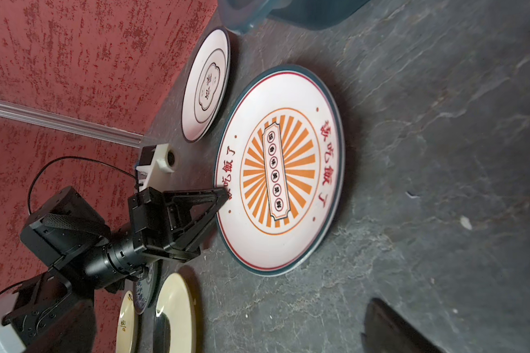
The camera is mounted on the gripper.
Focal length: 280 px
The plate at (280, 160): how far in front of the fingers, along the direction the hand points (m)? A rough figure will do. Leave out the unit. 0.17
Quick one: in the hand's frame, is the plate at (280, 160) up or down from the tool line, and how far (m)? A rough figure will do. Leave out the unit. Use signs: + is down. 0.03
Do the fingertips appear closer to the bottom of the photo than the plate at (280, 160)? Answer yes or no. yes
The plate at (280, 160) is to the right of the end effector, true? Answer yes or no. yes
